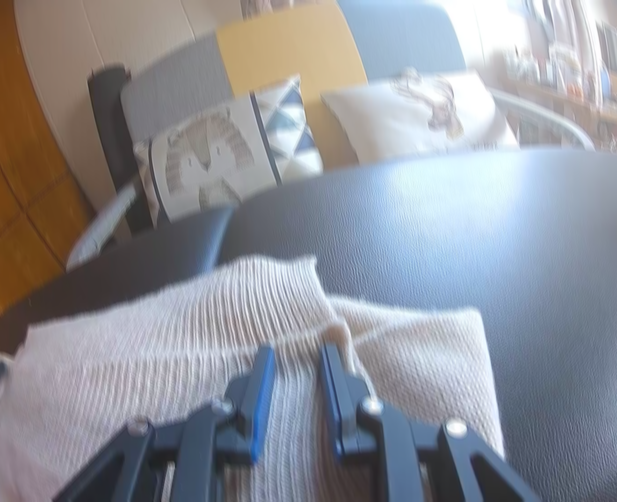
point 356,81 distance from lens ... 0.680 m
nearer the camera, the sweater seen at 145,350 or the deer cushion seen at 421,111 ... The sweater
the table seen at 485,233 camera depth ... 0.181 m
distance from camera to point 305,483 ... 0.069 m
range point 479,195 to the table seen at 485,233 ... 0.058 m
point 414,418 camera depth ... 0.082 m
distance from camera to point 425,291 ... 0.158 m
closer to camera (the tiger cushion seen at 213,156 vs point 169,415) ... Point 169,415
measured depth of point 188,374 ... 0.113 m
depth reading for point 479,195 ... 0.219 m
